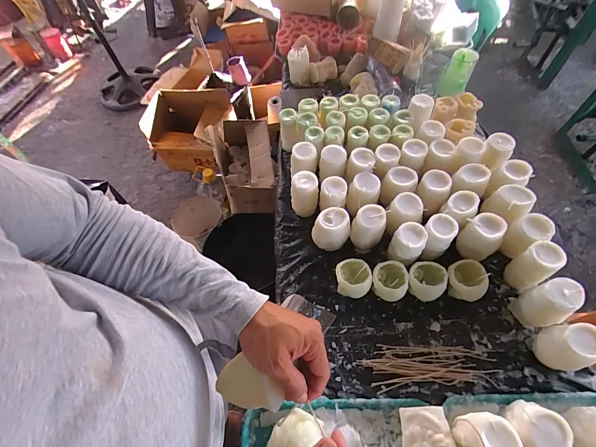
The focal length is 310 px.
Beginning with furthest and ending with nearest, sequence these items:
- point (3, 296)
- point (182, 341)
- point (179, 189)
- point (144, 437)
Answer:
point (179, 189), point (182, 341), point (144, 437), point (3, 296)

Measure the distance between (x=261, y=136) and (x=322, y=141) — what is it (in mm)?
546

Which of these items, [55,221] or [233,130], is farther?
[233,130]

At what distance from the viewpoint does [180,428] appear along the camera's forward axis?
0.890 ft

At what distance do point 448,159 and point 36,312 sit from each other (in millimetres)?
761

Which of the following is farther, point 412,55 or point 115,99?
point 115,99

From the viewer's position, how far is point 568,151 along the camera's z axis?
172.4 centimetres

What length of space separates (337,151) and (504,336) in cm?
51.1

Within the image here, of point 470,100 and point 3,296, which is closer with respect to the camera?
point 3,296

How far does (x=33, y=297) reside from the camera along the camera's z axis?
198mm

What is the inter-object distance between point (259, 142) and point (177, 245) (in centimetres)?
92.3

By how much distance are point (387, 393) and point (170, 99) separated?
1.466m

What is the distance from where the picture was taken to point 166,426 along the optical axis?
25.8cm

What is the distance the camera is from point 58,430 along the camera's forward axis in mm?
200

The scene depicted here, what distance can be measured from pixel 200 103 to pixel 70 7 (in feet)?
5.219

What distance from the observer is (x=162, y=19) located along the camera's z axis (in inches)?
88.28

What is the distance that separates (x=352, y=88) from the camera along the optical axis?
37.88 inches

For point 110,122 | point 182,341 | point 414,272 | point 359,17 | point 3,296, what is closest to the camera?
point 3,296

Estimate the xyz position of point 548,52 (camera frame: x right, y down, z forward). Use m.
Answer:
(1.686, -1.154, 2.076)

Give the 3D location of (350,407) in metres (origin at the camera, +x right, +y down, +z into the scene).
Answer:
(0.094, 0.329, 0.551)

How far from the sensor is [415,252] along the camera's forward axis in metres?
0.623

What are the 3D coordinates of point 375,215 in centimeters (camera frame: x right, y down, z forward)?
(16.2, -1.6, 64.3)

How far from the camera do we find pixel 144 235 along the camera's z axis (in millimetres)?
355
